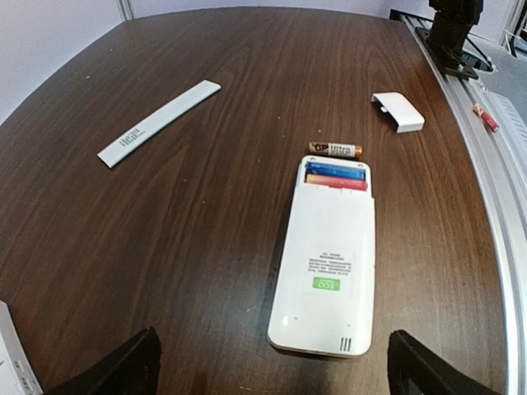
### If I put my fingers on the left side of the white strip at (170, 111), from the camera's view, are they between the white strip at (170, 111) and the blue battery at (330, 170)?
No

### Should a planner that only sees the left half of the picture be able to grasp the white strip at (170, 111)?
Yes

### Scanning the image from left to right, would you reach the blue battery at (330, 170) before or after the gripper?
After

